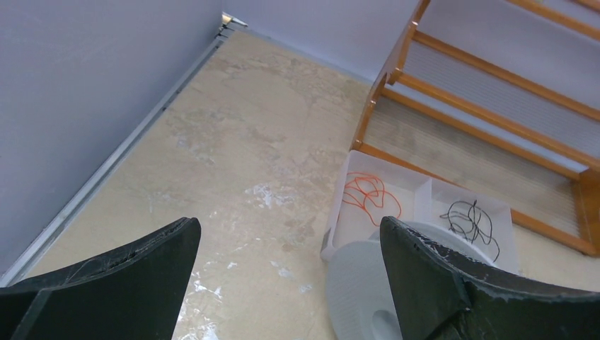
In this photo, of the spot at (393, 290) and the spot at (395, 152), the one closer to the camera is the spot at (393, 290).
The distance from the camera to the spot at (117, 27) exceeds that to the spot at (56, 18) by 0.084 metres.
The estimated distance from the spot at (56, 18) to the spot at (117, 27) is 0.091 metres.
